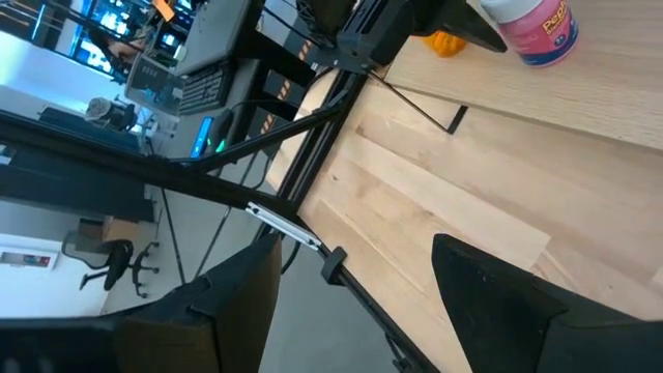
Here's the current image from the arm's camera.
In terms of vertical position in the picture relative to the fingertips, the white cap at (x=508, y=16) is further up.
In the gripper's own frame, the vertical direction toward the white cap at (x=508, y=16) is up.
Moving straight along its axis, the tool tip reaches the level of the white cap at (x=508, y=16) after 5.4 in.
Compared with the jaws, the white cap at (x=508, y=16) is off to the right.
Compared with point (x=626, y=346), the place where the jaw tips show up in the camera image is higher.
